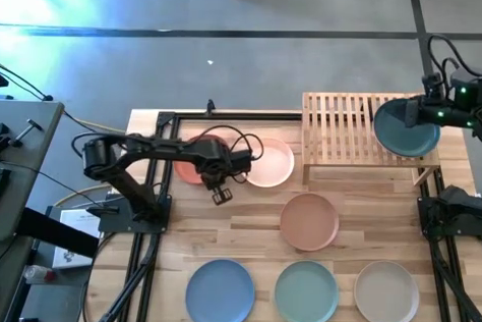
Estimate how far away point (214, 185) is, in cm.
97.8
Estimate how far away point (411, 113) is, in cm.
67.1
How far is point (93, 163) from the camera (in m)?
0.67
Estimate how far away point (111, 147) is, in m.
0.72
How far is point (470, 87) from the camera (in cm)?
61.8
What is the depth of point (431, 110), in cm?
70.9
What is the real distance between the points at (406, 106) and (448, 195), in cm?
37.4
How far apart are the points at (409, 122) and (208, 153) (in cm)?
46.7
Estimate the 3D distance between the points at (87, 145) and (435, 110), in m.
0.75
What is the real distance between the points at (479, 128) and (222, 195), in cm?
67.8
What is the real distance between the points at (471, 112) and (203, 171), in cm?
64.2
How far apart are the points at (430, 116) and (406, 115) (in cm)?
7.6
